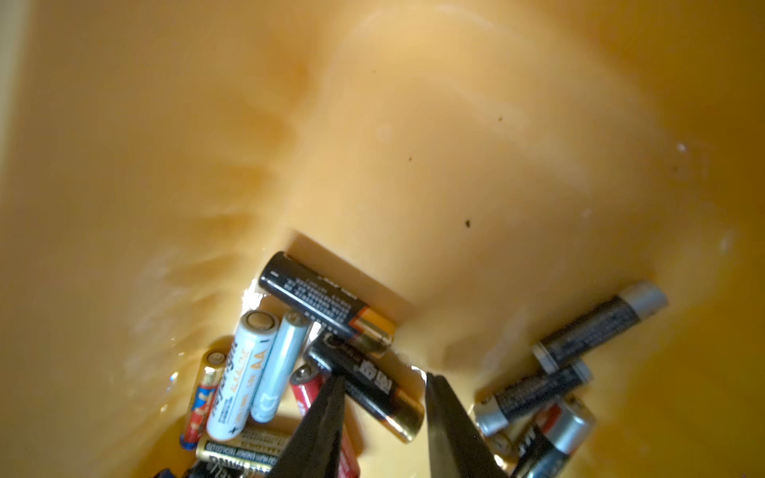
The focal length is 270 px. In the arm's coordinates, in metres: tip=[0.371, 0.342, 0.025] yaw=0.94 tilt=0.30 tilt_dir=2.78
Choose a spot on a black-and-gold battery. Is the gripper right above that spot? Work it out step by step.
Black-and-gold battery: pixel (373, 389)
Spot straight below the gripper: (383, 385)
Gap right in the picture ≈ -0.004 m
Gap up in the picture ≈ 0.000 m
Picture right, in the arm's axes = (cos(yaw), sin(yaw)) = (cos(0.94), sin(0.94)) = (0.590, 0.808)
Picture up, in the arm's axes = (-sin(yaw), cos(yaw)) = (-0.808, 0.590)
Move = gap right × picture right + gap up × picture up = -0.004 × (0.590, 0.808) + 0.000 × (-0.808, 0.590) = (-0.002, -0.003) m
Target = tip + move = (0.371, 0.342) + (-0.002, -0.003) = (0.369, 0.339) m
Distance to move = √((-0.002)² + (-0.003)²) = 0.004 m
Lined up (within 0.02 m)? 0.004 < 0.02, so yes
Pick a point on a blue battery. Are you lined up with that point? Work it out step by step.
Blue battery: pixel (293, 329)
Spot straight below the gripper: (383, 385)
Gap right in the picture ≈ -0.033 m
Gap up in the picture ≈ 0.019 m
Picture right, in the arm's axes = (cos(yaw), sin(yaw)) = (cos(0.94), sin(0.94)) = (0.590, 0.808)
Picture up, in the arm's axes = (-sin(yaw), cos(yaw)) = (-0.808, 0.590)
Move = gap right × picture right + gap up × picture up = -0.033 × (0.590, 0.808) + 0.019 × (-0.808, 0.590) = (-0.035, -0.015) m
Target = tip + move = (0.371, 0.342) + (-0.035, -0.015) = (0.336, 0.327) m
Distance to move = √((-0.035)² + (-0.015)²) = 0.038 m
Lined up (within 0.02 m)? 0.038 ≥ 0.02, so no
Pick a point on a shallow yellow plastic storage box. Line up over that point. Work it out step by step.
Shallow yellow plastic storage box: pixel (516, 153)
Spot straight below the gripper: (383, 385)
Gap right in the picture ≈ 0.041 m
Gap up in the picture ≈ 0.077 m
Picture right, in the arm's axes = (cos(yaw), sin(yaw)) = (cos(0.94), sin(0.94)) = (0.590, 0.808)
Picture up, in the arm's axes = (-sin(yaw), cos(yaw)) = (-0.808, 0.590)
Move = gap right × picture right + gap up × picture up = 0.041 × (0.590, 0.808) + 0.077 × (-0.808, 0.590) = (-0.038, 0.079) m
Target = tip + move = (0.371, 0.342) + (-0.038, 0.079) = (0.333, 0.421) m
Distance to move = √((-0.038)² + 0.079²) = 0.088 m
Already lined up (within 0.02 m)? 0.088 ≥ 0.02, so no
